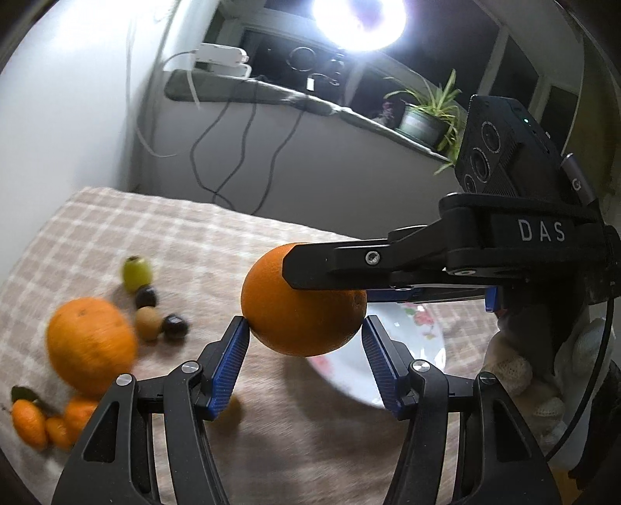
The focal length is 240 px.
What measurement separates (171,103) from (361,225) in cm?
64.7

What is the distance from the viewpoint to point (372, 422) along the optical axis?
0.17 metres

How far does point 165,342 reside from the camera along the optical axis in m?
0.17

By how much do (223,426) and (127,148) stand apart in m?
0.59

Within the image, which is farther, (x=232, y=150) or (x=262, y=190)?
(x=262, y=190)

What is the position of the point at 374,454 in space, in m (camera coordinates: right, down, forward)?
(0.056, 0.161, 0.141)

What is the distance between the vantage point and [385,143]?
56.8cm

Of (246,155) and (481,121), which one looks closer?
(481,121)

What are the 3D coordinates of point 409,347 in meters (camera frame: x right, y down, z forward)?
(0.116, 0.099, 0.238)

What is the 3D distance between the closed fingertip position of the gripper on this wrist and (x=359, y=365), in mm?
117

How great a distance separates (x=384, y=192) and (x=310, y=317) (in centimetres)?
64.9

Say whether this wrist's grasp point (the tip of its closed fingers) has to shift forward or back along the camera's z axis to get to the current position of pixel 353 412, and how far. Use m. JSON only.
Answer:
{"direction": "forward", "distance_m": 0.040}

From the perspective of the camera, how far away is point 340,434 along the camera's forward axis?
0.15 metres

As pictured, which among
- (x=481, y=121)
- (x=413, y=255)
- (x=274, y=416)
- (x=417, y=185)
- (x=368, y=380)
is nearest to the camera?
(x=413, y=255)

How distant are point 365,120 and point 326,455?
0.65m

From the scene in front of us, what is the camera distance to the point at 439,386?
0.06 meters

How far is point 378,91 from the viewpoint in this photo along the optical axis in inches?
41.79

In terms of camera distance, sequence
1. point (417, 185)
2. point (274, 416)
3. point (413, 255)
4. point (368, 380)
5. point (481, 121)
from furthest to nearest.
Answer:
point (417, 185) > point (368, 380) > point (274, 416) > point (481, 121) > point (413, 255)

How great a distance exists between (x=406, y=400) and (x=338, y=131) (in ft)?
1.97

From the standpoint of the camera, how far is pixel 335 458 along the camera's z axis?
0.13 m

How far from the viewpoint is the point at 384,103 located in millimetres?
1088

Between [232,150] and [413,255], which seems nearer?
[413,255]

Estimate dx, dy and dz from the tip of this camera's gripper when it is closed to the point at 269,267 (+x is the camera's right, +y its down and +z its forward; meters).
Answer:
(-0.017, -0.031, -0.017)

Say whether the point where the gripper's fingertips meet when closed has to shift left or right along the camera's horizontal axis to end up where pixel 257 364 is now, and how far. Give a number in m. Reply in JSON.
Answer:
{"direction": "left", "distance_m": 0.041}

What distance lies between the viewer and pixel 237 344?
97mm

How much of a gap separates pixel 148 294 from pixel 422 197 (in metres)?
0.77

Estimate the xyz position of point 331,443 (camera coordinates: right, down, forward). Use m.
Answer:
(0.020, 0.142, 0.144)
